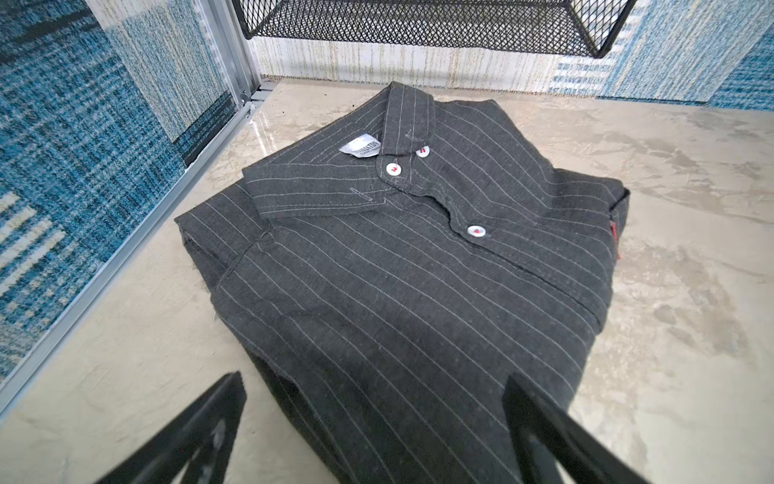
The sideways correction needed to align the end effector with the dark pinstriped long sleeve shirt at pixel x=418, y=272 is 0.030 metres right.
In the gripper's forward direction, the gap from the tips to the dark pinstriped long sleeve shirt measures 0.075 metres.
